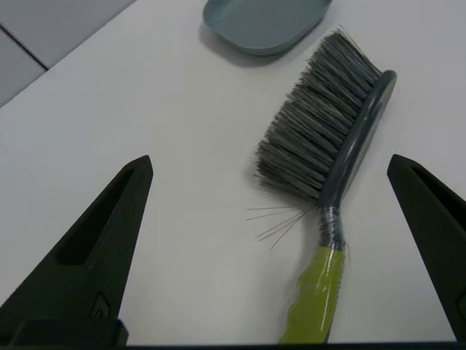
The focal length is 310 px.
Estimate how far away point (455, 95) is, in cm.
26.7
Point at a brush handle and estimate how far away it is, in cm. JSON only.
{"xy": [311, 309], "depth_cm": 19.8}
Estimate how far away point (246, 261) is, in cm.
25.0
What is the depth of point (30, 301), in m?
0.06
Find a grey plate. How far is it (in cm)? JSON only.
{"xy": [262, 26], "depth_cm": 35.8}
